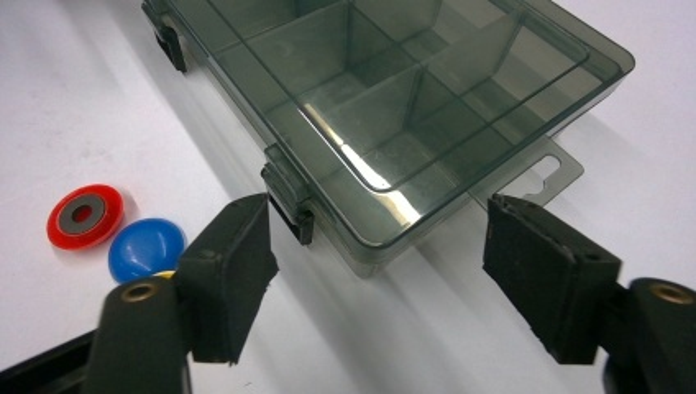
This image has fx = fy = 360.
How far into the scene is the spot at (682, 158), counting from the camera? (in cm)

The camera is 17.3 cm from the spot at (682, 158).

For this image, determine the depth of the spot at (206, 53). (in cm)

13.8 cm.

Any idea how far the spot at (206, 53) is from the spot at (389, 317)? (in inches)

Roughly 4.9 in in a straight line.

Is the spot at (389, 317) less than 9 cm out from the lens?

Nope.

